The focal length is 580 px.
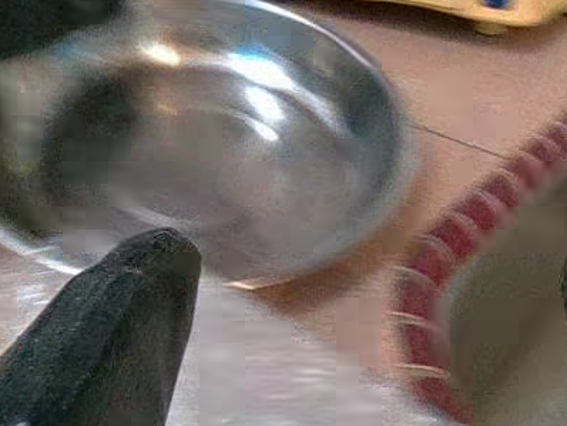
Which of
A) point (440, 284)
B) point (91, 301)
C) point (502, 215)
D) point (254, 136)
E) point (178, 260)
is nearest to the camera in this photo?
point (91, 301)

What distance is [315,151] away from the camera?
0.25 m

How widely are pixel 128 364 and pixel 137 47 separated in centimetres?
22.0

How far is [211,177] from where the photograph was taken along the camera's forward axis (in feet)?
0.80

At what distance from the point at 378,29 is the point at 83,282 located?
358 millimetres

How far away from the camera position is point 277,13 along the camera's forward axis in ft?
0.86

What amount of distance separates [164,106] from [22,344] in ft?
0.69

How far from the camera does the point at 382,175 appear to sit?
0.720 ft

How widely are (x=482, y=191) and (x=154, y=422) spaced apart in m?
0.19

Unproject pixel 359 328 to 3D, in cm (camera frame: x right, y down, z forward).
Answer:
(2.5, 3.7, 18.0)

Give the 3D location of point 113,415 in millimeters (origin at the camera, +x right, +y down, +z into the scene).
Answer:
(-20, 23, 67)

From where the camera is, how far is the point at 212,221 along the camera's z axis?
0.23 meters

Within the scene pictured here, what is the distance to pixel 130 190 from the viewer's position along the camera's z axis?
0.24 meters

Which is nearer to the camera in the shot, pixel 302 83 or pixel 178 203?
pixel 178 203

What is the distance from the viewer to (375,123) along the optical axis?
0.797ft

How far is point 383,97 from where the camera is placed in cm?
24.1

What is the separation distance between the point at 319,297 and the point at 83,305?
129 mm

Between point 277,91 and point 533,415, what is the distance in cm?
21.1

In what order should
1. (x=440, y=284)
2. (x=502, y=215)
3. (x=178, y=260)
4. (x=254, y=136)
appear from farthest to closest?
(x=254, y=136), (x=502, y=215), (x=440, y=284), (x=178, y=260)

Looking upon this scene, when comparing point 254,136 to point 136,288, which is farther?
point 254,136

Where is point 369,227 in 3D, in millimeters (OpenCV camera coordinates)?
(30, 5, 194)

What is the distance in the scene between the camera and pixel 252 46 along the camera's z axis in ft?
0.89

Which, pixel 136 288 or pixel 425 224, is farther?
pixel 425 224
